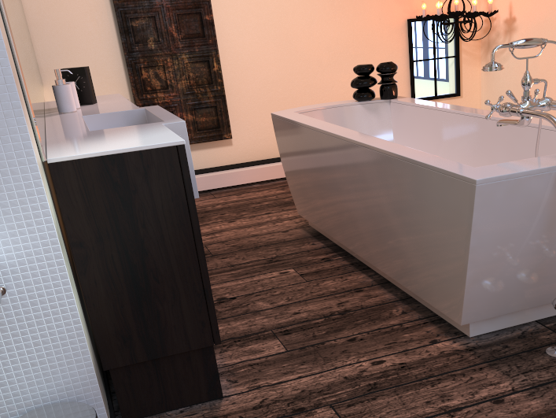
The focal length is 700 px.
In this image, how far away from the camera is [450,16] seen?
17.1 ft

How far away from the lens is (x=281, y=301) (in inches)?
118

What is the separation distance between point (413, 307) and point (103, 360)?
1276 mm

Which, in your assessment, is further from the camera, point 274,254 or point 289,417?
point 274,254

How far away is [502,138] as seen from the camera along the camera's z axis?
121 inches

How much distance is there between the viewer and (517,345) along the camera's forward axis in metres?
2.38

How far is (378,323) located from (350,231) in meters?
0.62

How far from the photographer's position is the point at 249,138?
17.7ft

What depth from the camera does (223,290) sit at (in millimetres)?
3198

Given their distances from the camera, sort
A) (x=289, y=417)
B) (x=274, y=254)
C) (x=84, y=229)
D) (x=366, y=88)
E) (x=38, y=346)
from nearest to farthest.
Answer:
(x=38, y=346)
(x=84, y=229)
(x=289, y=417)
(x=274, y=254)
(x=366, y=88)

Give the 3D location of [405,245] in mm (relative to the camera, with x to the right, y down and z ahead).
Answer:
(484, 140, 2622)

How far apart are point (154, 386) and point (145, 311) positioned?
10.7 inches

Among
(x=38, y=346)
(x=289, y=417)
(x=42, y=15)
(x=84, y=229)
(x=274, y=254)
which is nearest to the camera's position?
(x=38, y=346)

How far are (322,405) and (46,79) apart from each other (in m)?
3.53

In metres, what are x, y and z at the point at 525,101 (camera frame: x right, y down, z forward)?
(0.83, -0.36, 2.33)

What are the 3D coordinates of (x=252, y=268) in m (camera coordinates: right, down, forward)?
(-0.13, 0.30, 3.45)

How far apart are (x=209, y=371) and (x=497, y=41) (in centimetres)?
428

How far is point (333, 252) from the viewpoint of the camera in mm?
3558

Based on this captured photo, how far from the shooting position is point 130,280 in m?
2.05

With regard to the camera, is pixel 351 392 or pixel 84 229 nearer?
pixel 84 229

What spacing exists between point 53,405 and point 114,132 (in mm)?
886

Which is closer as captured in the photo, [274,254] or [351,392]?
[351,392]

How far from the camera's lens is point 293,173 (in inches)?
150
